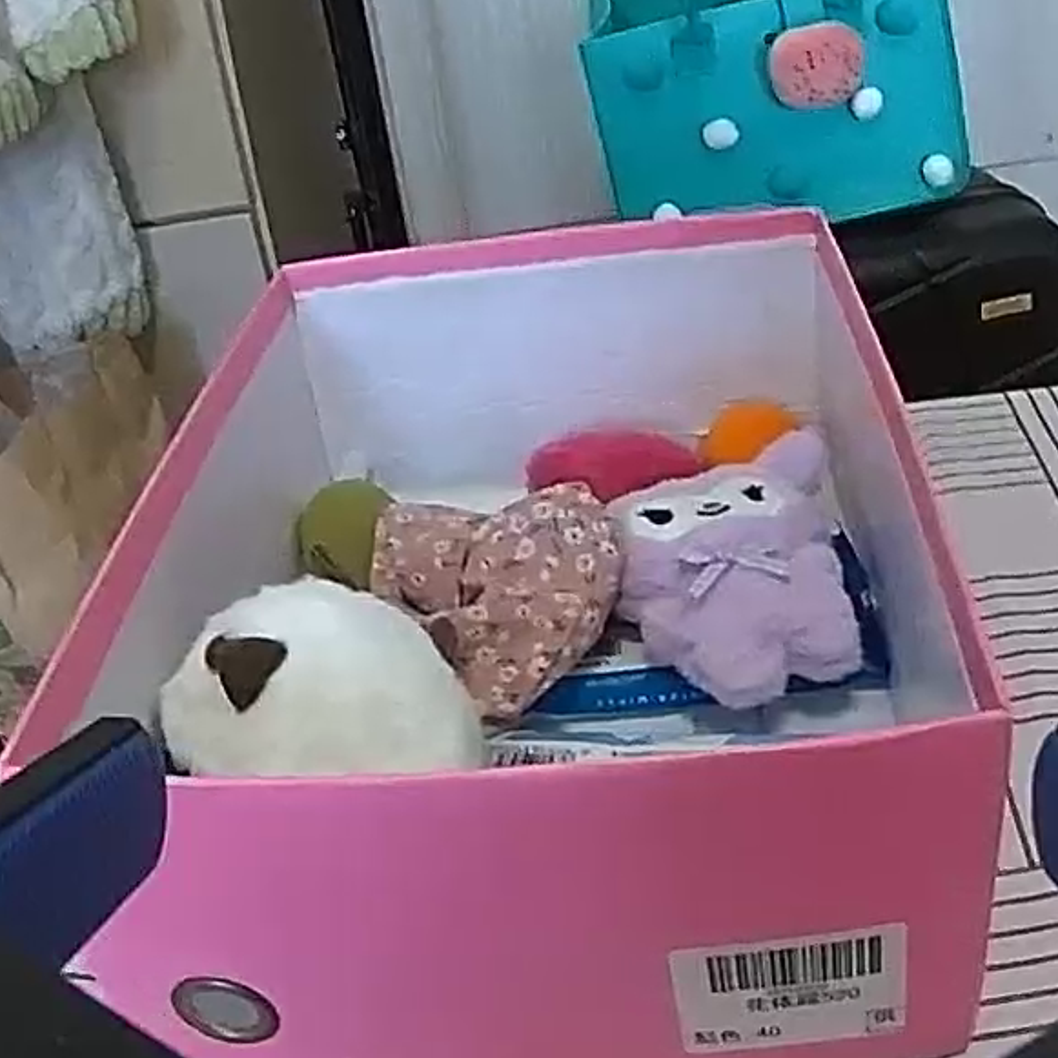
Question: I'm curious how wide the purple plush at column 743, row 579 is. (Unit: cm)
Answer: 6.8 cm

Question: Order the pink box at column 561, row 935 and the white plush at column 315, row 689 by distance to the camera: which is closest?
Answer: The pink box

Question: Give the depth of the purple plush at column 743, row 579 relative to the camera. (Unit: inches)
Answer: 15.4 in

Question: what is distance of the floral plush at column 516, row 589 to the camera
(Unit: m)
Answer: 0.398 m

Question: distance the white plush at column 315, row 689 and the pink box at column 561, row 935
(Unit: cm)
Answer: 9.4 cm

